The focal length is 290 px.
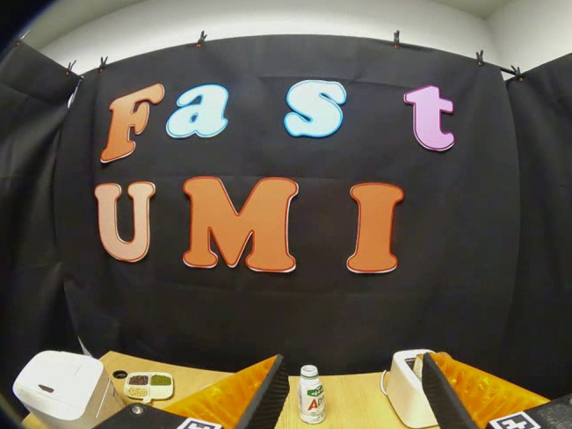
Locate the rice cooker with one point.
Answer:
(59, 390)

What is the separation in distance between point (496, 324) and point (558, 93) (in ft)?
3.458

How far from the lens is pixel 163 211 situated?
2.928ft

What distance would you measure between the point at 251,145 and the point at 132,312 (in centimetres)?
82.5

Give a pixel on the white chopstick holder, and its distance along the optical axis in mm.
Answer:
(406, 387), 468 mm

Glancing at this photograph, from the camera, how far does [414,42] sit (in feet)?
3.140

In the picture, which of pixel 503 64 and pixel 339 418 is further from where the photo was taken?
pixel 503 64

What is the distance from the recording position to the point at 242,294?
0.856 metres

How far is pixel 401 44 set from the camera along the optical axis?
837 millimetres

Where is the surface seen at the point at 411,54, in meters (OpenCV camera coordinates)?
(0.424, -0.706, 0.831)

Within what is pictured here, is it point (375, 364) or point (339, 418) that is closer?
point (339, 418)

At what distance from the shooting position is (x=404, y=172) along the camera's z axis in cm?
81.3

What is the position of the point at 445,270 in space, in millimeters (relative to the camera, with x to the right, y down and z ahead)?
(504, 202, 782)

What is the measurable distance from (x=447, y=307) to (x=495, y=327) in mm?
253

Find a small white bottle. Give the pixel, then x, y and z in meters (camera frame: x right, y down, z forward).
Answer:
(311, 394), at (0.031, 0.441, 0.498)

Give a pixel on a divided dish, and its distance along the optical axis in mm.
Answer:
[149,386], 634 mm

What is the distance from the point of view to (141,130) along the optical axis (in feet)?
3.024

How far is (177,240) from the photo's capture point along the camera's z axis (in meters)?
0.885

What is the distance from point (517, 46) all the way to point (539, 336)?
1.624 meters

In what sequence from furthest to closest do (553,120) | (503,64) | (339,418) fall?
(503,64), (553,120), (339,418)

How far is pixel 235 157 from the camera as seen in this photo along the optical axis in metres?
0.871
